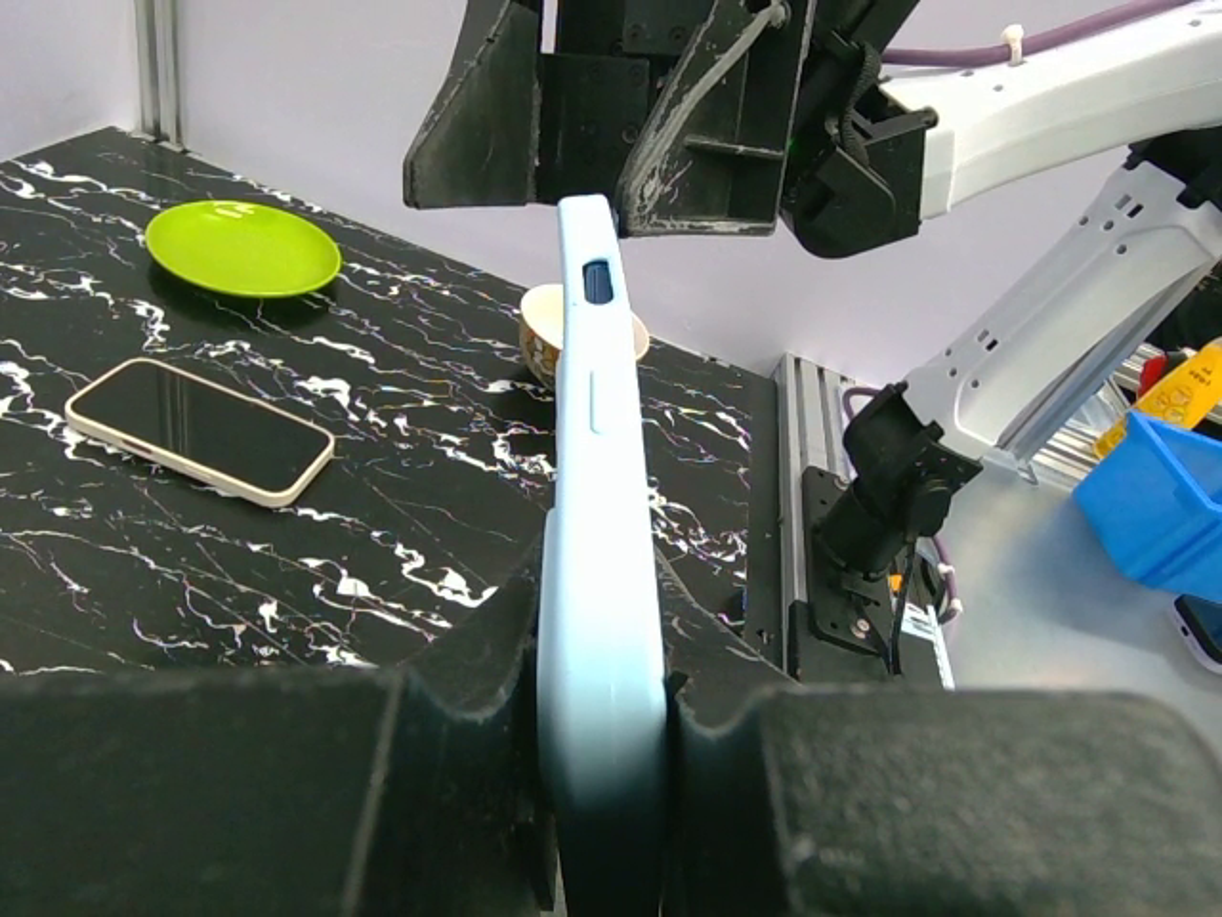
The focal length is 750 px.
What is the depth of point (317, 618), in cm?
42.4
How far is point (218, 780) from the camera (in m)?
0.031
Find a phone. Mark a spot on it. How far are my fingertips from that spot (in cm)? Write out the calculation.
Where the fingertips would meet: pixel (604, 562), depth: about 14.9 cm
Phone: pixel (149, 409), depth: about 48.0 cm
Ahead = object depth - fingertip depth = 48.0 - 14.9 = 33.1 cm
Right of the fingertips: about -30.0 cm
Down from the fingertips: about -5.5 cm
Total distance = sqrt(ahead^2 + right^2 + down^2) = sqrt(33.1^2 + (-30.0)^2 + (-5.5)^2) = 45.0 cm
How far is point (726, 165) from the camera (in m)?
0.226
